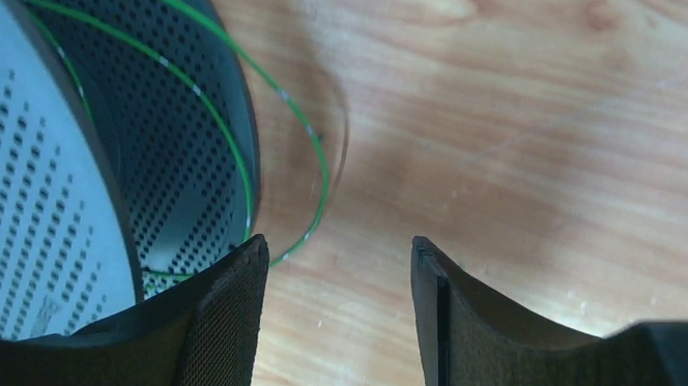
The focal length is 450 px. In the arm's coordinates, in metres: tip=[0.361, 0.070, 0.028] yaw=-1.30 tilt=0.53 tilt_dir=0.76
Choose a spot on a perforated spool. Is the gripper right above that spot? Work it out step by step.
Perforated spool: at (31, 271)
Going straight down, the gripper lands at: (353, 226)
Offset right in the image ≈ -0.069 m
Offset up in the image ≈ 0.011 m (measured in the arm's xy plane; from this camera angle, the point appears below the landing spot)
Image right, in the arm's axes = (cos(yaw), sin(yaw)) = (cos(-1.30), sin(-1.30)) = (0.267, -0.964)
Image up, in the arm's axes = (-sin(yaw), cos(yaw)) = (0.964, 0.267)
Move = offset right * image right + offset up * image up = -0.069 * (0.267, -0.964) + 0.011 * (0.964, 0.267) = (-0.008, 0.069) m
Goal = tip + move = (0.361, 0.070) + (-0.008, 0.069) = (0.353, 0.139) m
Length of the move = sqrt((-0.008)^2 + 0.069^2) = 0.069 m
Lined up (within 0.02 m)? 0.069 >= 0.02, so no
